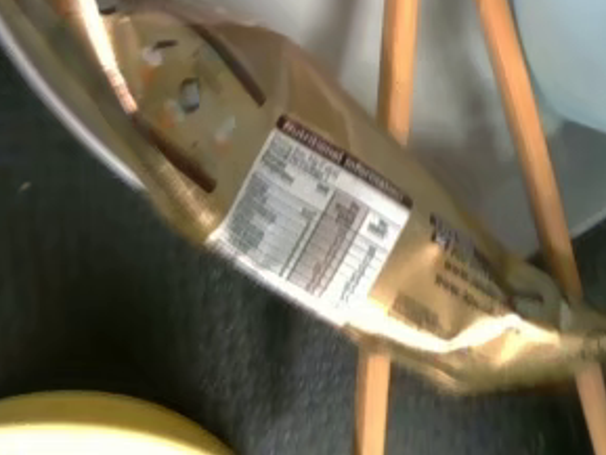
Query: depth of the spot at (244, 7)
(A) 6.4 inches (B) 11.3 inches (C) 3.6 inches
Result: A
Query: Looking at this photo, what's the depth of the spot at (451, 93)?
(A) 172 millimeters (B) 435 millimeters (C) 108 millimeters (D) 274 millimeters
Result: A
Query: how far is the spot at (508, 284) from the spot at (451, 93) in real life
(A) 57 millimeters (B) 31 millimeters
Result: A
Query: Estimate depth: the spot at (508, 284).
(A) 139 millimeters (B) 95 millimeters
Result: A
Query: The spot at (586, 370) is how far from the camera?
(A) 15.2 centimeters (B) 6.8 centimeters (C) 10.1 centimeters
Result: A
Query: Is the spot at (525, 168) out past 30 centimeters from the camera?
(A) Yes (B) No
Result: B
